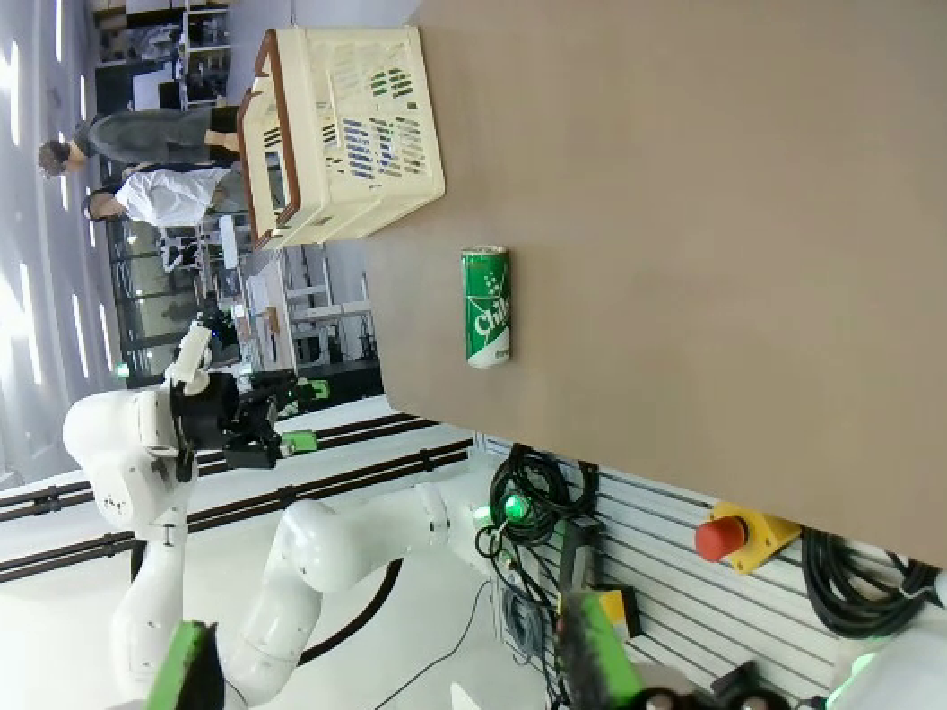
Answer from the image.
What would you say the width of the can near (485, 305) is? Give it in centimetres. Round it.
5 centimetres
I need the actual distance from the basket near (356, 106) to the can near (485, 305), not the on-screen one. Give it in centimetres. Round it.
31 centimetres
Work out how long the can near (485, 305) is. Give it in centimetres. Round it.
14 centimetres
please estimate depth for the basket near (356, 106)
Give it in centimetres. Round it.
74 centimetres
